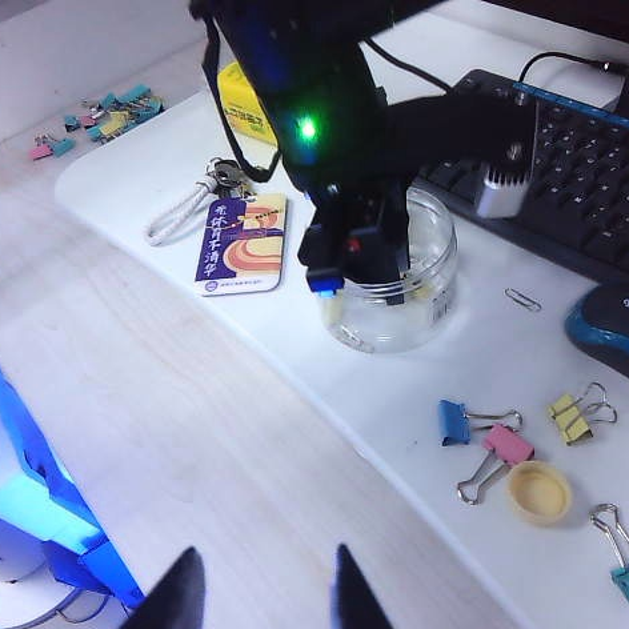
If the gripper were to line up with the box located at <399, 289>, would it shift left or right?
Answer:
Right.
If the gripper were to line up with the yellow clip located at <572, 417>, would it shift left or right?
Answer:
Right.
Is the box located at <399, 289> beyond where the jaws end up after a 51 cm advance along their pointing direction? Return a boolean.
Answer:
False
Depth to the yellow clip located at <572, 417>, please. Give it in centimeters. Round it.
Answer:
35 cm.
